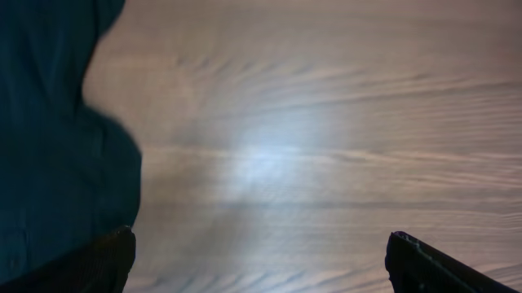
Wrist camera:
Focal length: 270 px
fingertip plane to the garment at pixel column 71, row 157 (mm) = 211
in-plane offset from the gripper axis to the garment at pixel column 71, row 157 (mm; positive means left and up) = (232, -80)
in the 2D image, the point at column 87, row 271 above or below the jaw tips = below
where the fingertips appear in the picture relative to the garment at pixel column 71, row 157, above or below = below
